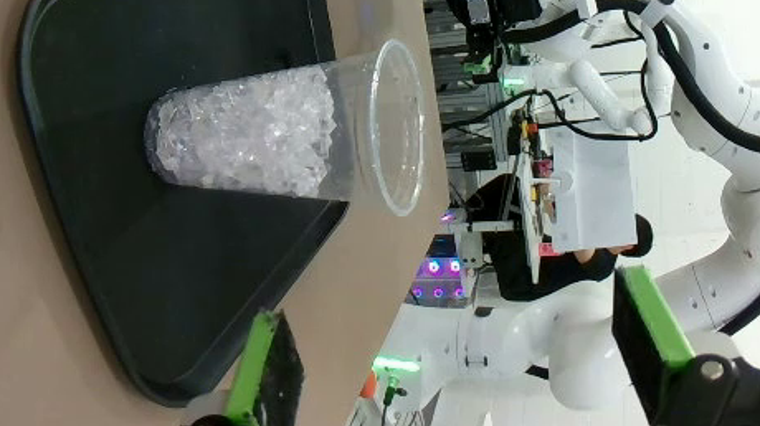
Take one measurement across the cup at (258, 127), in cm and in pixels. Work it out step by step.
Actual span ≈ 16.6 cm
Edges: (146, 127), (423, 127)
Span in pixels = 423 - 146 = 277 px
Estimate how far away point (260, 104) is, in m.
0.297
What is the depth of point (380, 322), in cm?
68.7
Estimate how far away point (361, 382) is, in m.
0.618
